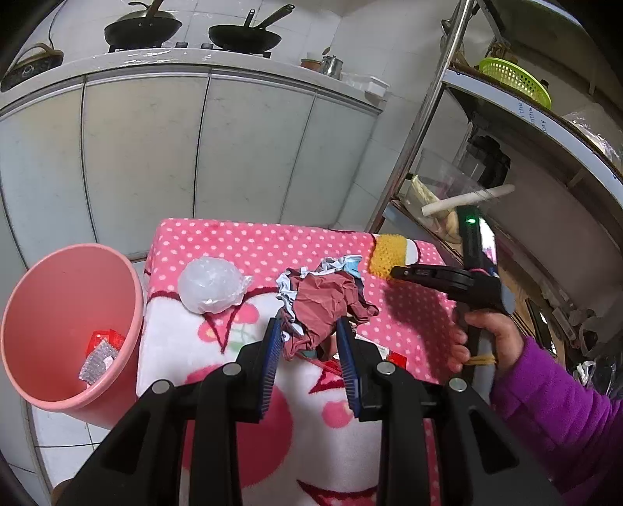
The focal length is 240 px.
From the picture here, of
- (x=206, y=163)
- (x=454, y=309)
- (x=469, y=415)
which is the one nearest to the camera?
(x=469, y=415)

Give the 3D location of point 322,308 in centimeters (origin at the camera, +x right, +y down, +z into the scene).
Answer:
(0.7, 2.5, 13.4)

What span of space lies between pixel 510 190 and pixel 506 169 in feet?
0.44

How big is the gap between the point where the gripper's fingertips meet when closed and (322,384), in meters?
0.11

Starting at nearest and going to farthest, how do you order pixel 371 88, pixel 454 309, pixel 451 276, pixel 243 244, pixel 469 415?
pixel 469 415 < pixel 451 276 < pixel 454 309 < pixel 243 244 < pixel 371 88

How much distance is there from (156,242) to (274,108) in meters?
0.65

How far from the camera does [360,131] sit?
955 mm

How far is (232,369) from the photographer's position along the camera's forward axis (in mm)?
77

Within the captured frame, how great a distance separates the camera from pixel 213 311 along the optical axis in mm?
208

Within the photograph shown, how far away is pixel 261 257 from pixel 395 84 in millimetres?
1057

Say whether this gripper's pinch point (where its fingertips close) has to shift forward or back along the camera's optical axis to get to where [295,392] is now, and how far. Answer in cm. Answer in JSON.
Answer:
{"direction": "forward", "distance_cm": 6.5}

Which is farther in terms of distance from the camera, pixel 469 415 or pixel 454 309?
pixel 454 309

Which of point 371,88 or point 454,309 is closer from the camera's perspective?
point 454,309

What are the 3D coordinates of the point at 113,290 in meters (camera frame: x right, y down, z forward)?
(-0.274, 0.036, 0.251)

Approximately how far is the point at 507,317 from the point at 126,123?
2.937 feet

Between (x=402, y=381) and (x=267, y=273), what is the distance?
24.4cm

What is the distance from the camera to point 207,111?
1.889ft

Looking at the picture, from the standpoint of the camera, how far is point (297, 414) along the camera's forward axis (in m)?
0.18

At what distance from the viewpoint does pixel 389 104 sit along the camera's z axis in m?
0.88

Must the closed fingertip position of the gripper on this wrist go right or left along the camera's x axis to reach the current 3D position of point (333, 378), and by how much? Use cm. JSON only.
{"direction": "right", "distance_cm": 2.3}

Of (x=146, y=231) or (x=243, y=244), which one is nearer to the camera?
(x=243, y=244)

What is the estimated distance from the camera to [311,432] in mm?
169

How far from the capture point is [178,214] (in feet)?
2.50

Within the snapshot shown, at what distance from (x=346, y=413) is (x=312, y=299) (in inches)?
5.28

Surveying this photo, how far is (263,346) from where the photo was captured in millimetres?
95

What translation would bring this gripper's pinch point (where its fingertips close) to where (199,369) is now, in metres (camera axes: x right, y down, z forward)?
(-0.096, 0.057, 0.050)

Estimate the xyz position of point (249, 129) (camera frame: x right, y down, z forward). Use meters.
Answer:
(-0.202, -0.454, 0.701)
